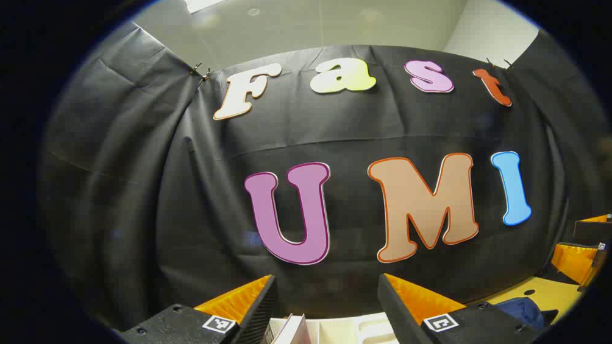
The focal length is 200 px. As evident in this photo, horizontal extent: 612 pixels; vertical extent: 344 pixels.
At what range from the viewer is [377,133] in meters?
0.529

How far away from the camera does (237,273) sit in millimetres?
552

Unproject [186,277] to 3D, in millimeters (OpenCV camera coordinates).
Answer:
(-418, 382, 471)

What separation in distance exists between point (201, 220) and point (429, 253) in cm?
72.3

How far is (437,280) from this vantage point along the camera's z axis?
1.309 feet

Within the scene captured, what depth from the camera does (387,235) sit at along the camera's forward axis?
434 mm

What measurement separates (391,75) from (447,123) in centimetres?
28.1

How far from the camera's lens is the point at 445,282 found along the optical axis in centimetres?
39.2

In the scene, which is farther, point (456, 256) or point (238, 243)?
point (238, 243)

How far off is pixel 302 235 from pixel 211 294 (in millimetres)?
413

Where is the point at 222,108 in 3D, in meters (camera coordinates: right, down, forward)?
(-0.350, -0.302, 0.723)

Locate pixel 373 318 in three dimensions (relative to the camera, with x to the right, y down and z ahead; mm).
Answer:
(137, 364, 293)

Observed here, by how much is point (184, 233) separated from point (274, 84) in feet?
2.258

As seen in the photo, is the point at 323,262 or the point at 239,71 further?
the point at 239,71

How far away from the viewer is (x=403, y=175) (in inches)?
17.85

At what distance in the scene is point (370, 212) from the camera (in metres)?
0.467

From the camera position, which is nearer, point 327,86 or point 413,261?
point 413,261

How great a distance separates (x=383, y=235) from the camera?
17.59 inches

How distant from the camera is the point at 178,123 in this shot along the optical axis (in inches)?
27.53

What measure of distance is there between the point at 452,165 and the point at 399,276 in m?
0.390

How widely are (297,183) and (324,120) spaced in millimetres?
242
